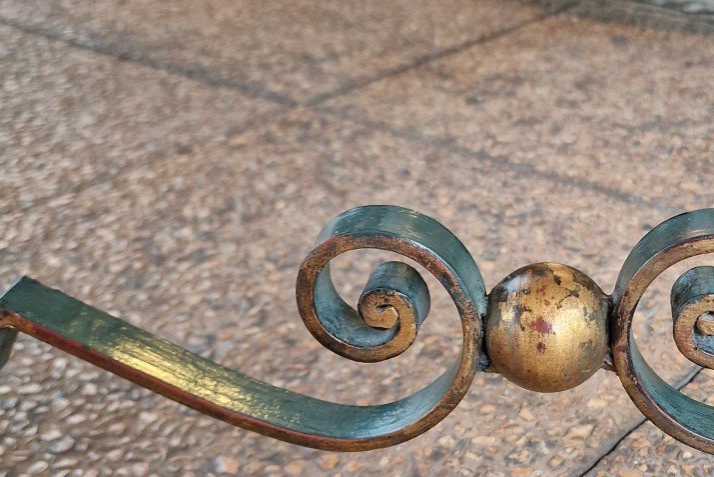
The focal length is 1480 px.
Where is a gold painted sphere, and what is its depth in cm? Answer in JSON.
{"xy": [546, 327], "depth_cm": 57.3}
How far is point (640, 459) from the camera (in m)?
0.739
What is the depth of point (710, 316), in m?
0.576
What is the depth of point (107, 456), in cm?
74.0
